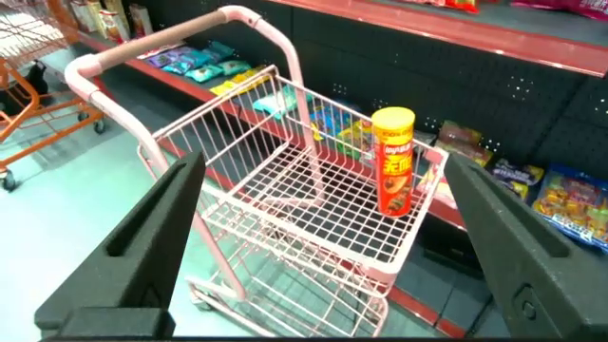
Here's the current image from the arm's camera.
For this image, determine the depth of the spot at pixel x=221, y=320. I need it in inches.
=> The spot at pixel x=221, y=320 has a depth from the camera of 42.1 inches.
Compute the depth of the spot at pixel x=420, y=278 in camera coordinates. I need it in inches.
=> The spot at pixel x=420, y=278 is at a depth of 42.8 inches.
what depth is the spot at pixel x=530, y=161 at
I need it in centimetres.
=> From the lens, the spot at pixel x=530, y=161 is about 88.2 centimetres away.
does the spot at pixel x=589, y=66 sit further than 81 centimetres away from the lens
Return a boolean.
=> false
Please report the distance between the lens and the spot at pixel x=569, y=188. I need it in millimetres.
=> Along the camera's viewing axis, the spot at pixel x=569, y=188 is 774 millimetres out.
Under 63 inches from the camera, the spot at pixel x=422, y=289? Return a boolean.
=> true
